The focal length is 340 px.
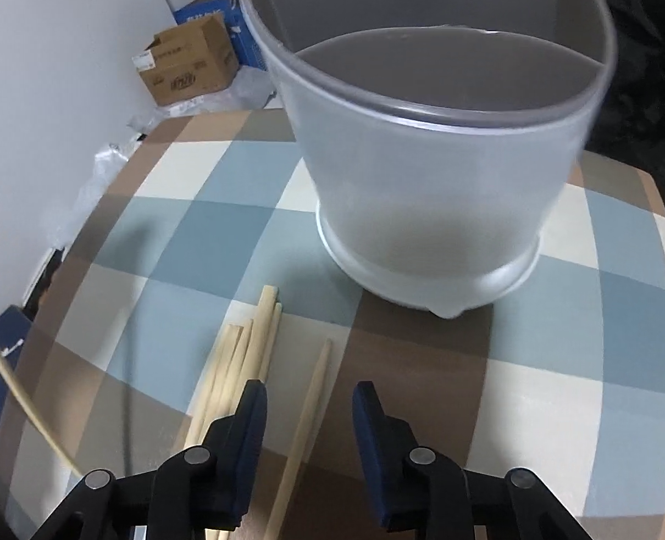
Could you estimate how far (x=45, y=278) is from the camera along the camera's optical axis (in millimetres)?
691

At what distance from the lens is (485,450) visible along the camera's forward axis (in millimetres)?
110

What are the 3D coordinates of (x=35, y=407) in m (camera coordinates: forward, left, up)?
(0.143, 0.193, -0.085)

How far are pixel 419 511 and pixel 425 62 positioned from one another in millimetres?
108

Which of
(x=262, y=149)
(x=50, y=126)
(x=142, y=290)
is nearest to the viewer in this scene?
(x=142, y=290)

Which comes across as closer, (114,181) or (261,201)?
(261,201)

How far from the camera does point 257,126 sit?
0.788 feet

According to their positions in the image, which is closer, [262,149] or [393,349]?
[393,349]

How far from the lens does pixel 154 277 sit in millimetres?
179

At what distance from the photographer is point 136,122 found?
87.3 centimetres

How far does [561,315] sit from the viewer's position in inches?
5.22

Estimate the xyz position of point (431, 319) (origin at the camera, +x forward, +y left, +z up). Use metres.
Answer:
(0.144, -0.044, -0.021)

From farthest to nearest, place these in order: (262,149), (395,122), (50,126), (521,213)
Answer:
(50,126) → (262,149) → (521,213) → (395,122)

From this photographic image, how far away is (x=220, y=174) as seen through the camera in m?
0.22

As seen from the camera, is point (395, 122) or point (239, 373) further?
point (239, 373)

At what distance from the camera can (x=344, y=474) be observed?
0.376 ft

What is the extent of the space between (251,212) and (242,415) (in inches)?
5.14

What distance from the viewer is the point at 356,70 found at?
0.232ft

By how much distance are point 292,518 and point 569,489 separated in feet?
0.39

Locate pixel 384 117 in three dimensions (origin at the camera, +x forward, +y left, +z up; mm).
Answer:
(65, -11, 32)

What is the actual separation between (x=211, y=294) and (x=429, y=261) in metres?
0.11

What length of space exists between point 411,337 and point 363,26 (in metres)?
0.12

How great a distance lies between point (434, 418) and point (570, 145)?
10.8 cm
